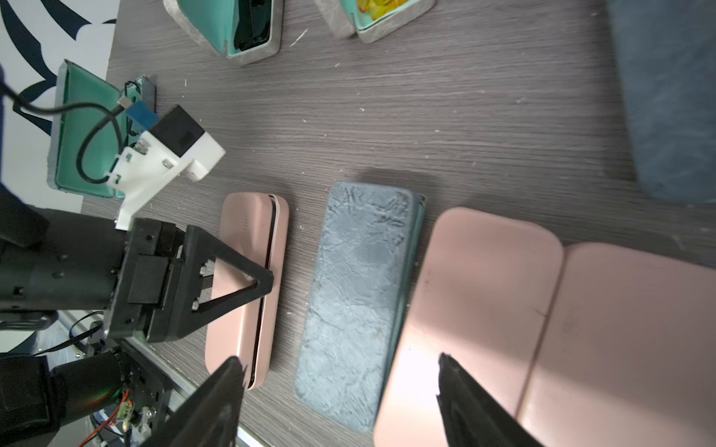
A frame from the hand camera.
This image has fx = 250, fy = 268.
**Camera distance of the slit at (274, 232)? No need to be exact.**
9 inches or so.

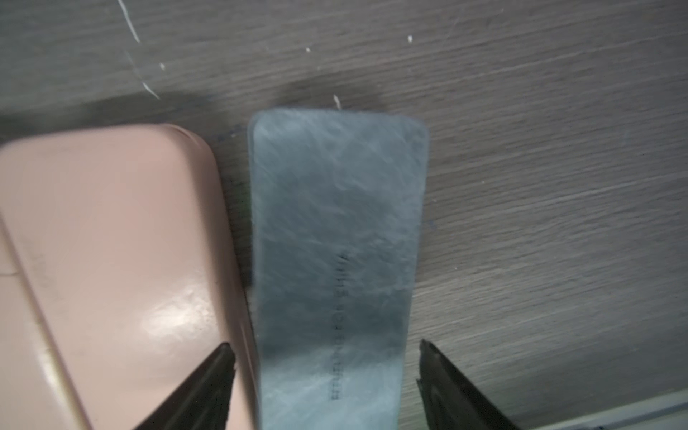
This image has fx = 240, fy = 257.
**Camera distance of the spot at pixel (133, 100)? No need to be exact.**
4 inches or so.

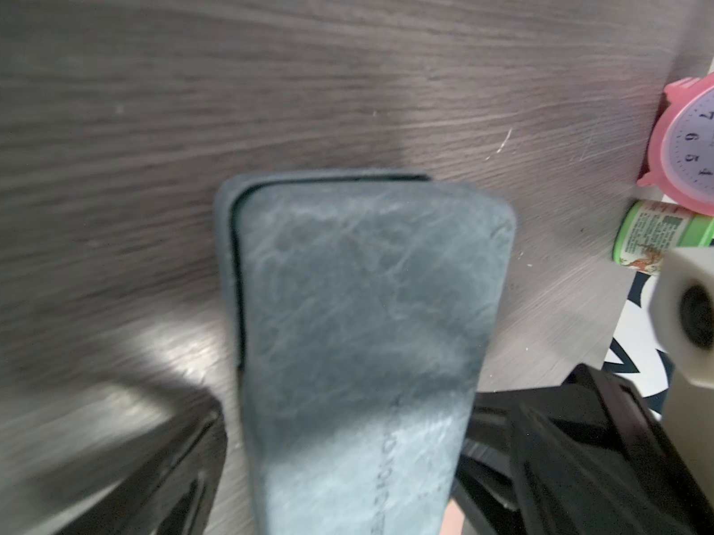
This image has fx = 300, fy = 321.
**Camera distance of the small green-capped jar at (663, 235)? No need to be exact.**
10 inches or so.

